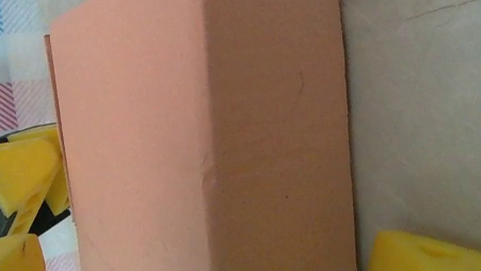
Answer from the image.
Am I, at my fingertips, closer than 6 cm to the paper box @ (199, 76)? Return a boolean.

True

